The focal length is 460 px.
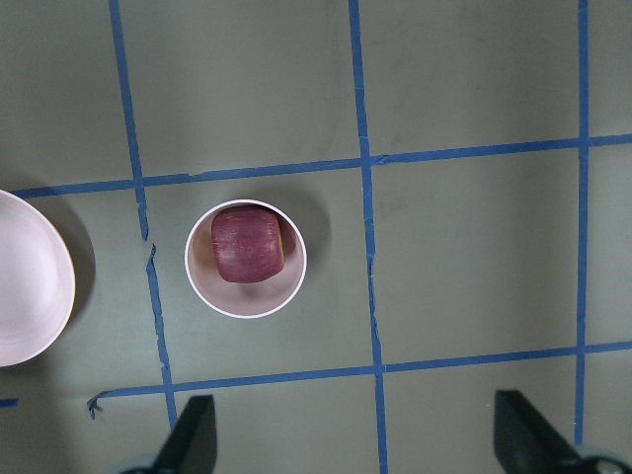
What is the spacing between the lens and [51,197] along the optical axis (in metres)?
0.486

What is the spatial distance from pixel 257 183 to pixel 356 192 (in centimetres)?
10.7

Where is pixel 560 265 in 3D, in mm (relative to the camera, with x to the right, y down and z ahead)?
(270, 29, 508)

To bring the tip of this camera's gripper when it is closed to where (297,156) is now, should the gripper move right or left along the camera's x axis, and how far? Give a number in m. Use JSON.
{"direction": "left", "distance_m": 0.033}

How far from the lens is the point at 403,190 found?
0.492 meters

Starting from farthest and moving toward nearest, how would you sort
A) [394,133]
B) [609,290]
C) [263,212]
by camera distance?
1. [609,290]
2. [394,133]
3. [263,212]

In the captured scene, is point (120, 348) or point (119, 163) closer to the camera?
point (119, 163)

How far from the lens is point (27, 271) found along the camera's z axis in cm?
49.5

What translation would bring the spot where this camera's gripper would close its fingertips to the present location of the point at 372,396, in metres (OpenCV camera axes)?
(0.052, 0.125, 0.371)

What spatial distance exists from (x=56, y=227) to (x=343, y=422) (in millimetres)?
387

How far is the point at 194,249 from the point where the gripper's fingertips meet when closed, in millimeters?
327

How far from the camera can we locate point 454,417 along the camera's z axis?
1.764ft

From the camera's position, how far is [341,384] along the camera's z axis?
0.529 metres

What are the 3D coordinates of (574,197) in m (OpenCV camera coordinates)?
(0.278, -0.045, 0.495)

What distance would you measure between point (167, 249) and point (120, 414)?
20.5 cm

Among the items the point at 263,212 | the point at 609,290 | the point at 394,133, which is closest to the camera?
the point at 263,212

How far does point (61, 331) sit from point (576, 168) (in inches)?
22.63

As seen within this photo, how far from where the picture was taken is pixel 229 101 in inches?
18.63

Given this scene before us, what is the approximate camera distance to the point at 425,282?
0.509 m

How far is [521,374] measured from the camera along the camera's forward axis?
53.0cm

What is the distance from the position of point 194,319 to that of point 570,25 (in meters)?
0.505

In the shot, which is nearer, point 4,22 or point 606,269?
point 4,22

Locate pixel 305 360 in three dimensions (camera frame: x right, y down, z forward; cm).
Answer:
(-1.3, 14.0, 52.4)

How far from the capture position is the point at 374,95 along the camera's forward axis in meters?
0.474

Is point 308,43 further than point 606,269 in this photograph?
No

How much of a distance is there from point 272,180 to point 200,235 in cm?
9.5

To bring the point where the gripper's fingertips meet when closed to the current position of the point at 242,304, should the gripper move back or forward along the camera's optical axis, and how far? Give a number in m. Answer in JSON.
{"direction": "forward", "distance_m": 0.312}
